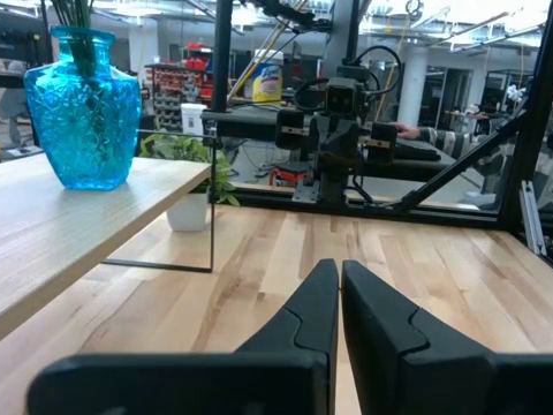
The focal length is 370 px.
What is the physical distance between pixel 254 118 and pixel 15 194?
0.85 meters

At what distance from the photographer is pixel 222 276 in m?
0.49

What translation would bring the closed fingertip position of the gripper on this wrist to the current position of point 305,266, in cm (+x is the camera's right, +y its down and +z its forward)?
(2.4, 6.4, 42.2)

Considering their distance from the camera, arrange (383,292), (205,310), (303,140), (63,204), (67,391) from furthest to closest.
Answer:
(303,140) > (205,310) > (63,204) > (383,292) > (67,391)

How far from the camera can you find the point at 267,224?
2.250 ft

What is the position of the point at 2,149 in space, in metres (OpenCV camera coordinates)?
(-2.442, -0.520, 3.521)

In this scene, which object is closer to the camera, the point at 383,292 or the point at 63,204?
the point at 383,292

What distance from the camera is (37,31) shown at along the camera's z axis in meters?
3.35

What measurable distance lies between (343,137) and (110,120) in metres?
0.33

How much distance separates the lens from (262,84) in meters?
1.39

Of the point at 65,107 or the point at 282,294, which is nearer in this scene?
the point at 65,107

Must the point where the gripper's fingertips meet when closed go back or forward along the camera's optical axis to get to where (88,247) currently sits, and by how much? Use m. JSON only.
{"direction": "forward", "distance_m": 0.114}

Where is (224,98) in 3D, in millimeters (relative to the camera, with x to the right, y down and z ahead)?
(-152, -319, 1111)

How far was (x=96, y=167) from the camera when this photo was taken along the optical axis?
32.6cm

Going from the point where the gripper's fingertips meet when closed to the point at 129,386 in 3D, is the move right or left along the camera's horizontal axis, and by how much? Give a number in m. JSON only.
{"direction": "left", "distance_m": 0.033}

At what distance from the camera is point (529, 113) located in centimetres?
65.7

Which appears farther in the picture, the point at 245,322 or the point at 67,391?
the point at 245,322

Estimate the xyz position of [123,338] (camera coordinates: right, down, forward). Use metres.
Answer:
(-0.145, 0.125, 0.365)

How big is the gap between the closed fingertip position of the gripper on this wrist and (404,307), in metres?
0.04

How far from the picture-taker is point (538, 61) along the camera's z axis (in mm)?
622

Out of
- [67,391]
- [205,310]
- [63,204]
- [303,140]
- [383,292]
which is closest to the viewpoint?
[67,391]

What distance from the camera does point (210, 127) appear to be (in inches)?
45.14

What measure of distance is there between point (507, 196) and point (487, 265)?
222 millimetres

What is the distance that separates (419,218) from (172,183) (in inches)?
21.85

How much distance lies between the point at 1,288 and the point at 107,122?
17.5 cm

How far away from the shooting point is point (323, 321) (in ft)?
0.22

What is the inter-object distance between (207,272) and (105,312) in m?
0.14
